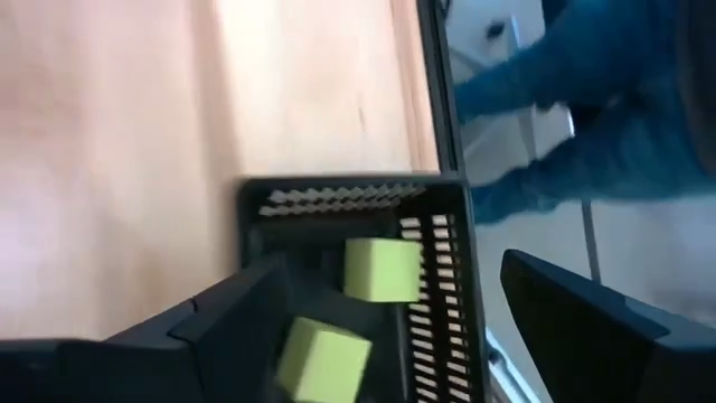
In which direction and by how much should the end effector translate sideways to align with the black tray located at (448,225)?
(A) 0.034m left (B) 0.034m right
(B)
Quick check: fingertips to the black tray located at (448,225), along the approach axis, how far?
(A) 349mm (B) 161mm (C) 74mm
(C)
